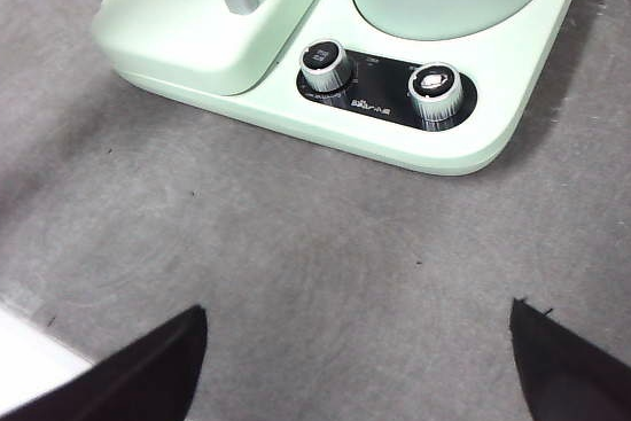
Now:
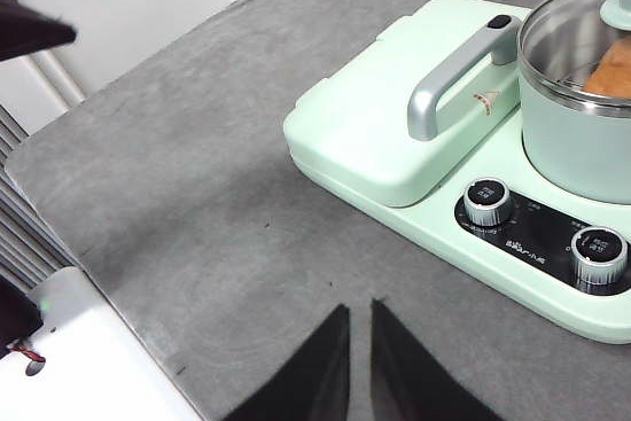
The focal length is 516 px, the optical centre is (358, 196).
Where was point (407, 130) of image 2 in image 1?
[225, 4]
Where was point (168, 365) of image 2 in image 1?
[35, 320]
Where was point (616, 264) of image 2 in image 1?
[452, 95]
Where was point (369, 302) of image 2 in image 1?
[237, 201]
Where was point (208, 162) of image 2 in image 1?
[26, 99]
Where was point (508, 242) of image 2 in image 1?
[353, 102]
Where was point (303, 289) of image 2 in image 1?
[164, 206]
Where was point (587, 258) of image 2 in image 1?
[426, 96]
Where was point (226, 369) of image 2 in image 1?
[100, 307]
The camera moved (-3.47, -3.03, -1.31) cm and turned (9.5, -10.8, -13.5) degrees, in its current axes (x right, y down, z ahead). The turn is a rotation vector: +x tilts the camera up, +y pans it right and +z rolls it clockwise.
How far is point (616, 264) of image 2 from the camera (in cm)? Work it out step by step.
Same point in image 1: (452, 95)
Lens distortion: small
Without the rotation = (452, 95) rotated by (-9.5, 10.8, 13.5) degrees = (567, 215)
Disparity in x = 567 - 616 = -49 px
Pixels from centre = 567 - 358 = 209 px
Depth = (focal length * move right - pixels from centre * move ahead) / disparity = (516 * (-3.47) - 209 * (-1.31)) / (-49) = (-1790.52 - (-273.79)) / (-49) = -1516.73 / (-49) = 31.0 cm
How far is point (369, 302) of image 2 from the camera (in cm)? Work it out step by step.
Same point in image 1: (237, 201)
Lens distortion: small
Without the rotation = (237, 201) rotated by (-9.5, 10.8, 13.5) degrees = (327, 269)
Disparity in x = 327 - 369 = -42 px
Pixels from centre = 327 - 358 = -31 px
Depth = (focal length * move right - pixels from centre * move ahead) / disparity = (516 * (-3.47) - (-31) * (-1.31)) / (-42) = (-1790.52 - 40.61) / (-42) = -1831.13 / (-42) = 43.6 cm
